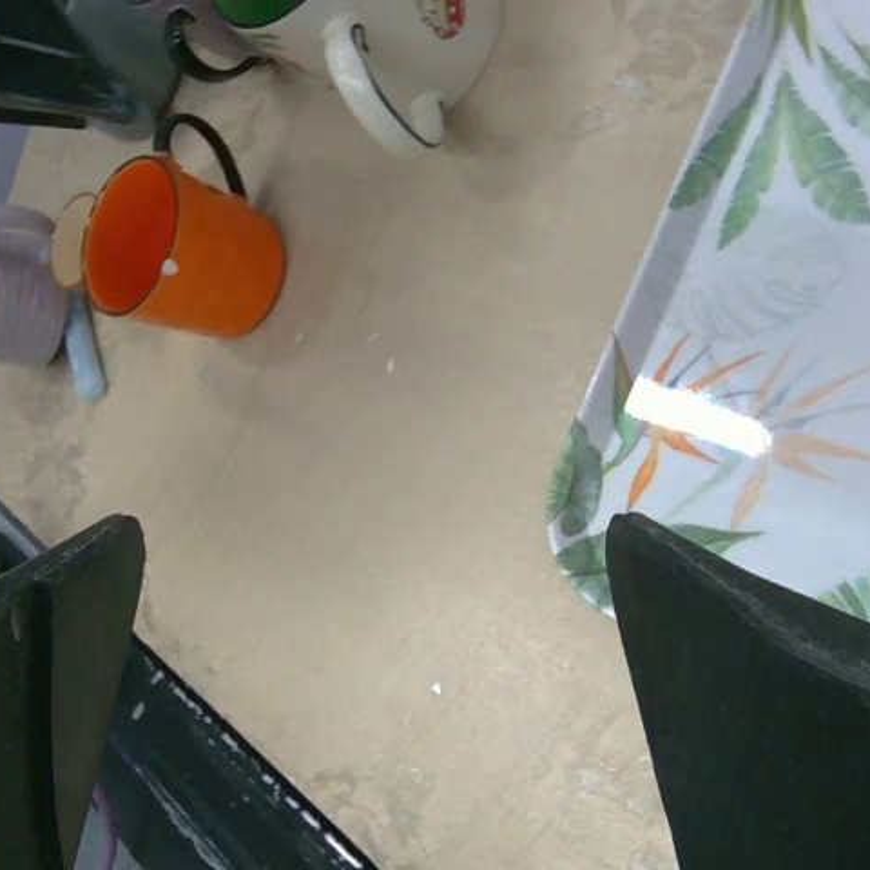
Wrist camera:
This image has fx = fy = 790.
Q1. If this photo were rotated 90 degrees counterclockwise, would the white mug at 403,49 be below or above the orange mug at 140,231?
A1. above

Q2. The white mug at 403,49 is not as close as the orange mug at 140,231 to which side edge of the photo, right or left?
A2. left

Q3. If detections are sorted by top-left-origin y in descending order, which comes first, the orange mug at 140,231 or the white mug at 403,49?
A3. the orange mug

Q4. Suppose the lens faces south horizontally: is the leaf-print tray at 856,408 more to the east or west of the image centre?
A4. west

